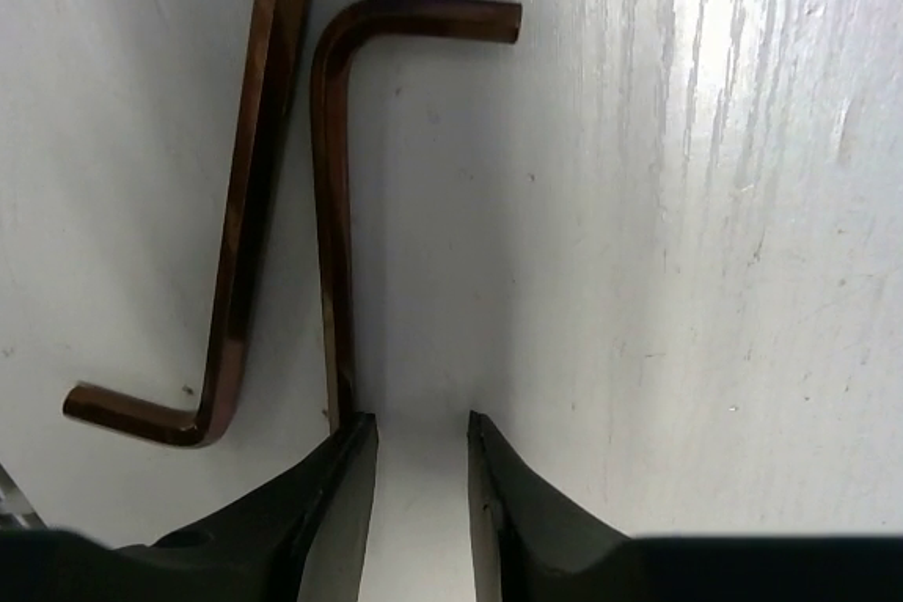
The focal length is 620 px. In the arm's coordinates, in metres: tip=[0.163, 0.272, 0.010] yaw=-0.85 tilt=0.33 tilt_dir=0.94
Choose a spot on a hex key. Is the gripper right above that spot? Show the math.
Hex key: pixel (388, 14)
Where the gripper would land: (420, 425)
Gap right in the picture ~ -0.003 m
Gap up in the picture ~ 0.088 m
Picture right, in the arm's axes = (cos(yaw), sin(yaw)) = (cos(-0.85), sin(-0.85)) = (0.660, -0.751)
Picture up, in the arm's axes = (-sin(yaw), cos(yaw)) = (0.751, 0.660)
Move = gap right * picture right + gap up * picture up = -0.003 * (0.660, -0.751) + 0.088 * (0.751, 0.660) = (0.064, 0.060) m
New position = tip + move = (0.163, 0.272) + (0.064, 0.060) = (0.227, 0.332) m
Distance to move = sqrt(0.064**2 + 0.060**2) = 0.088 m
Lined up (within 0.02 m)? 0.088 >= 0.02, so no
